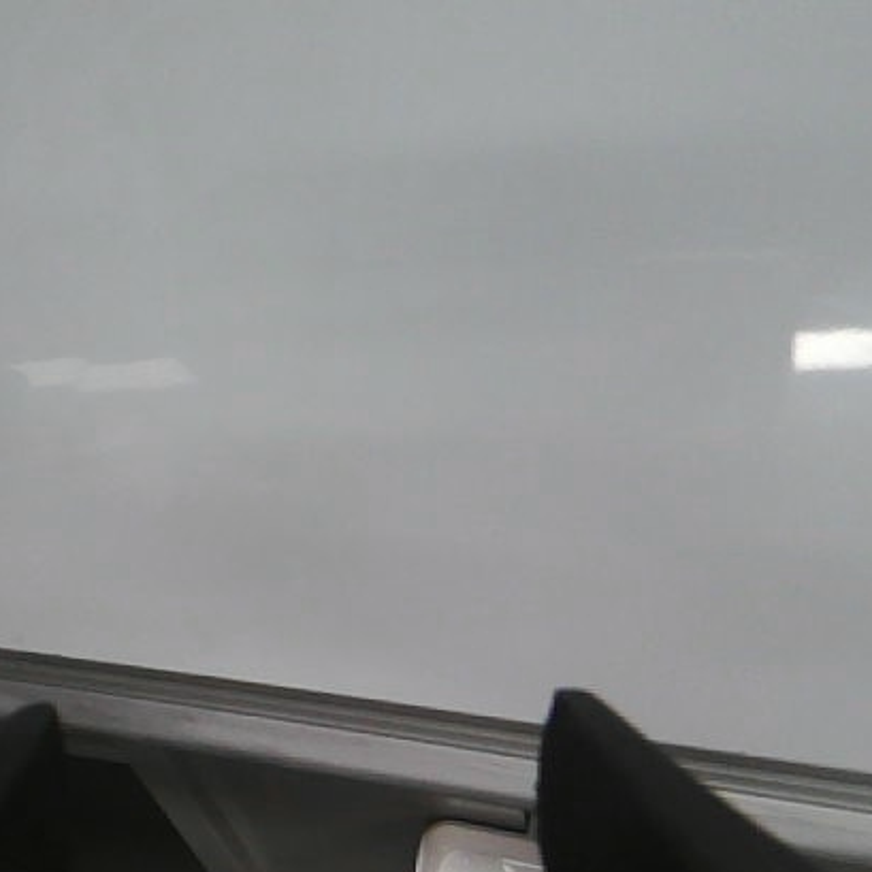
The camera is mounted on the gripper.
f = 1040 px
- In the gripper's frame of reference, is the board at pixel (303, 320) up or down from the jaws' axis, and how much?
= up 2.3 cm
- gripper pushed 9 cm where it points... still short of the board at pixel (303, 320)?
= yes
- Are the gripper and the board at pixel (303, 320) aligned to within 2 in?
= yes
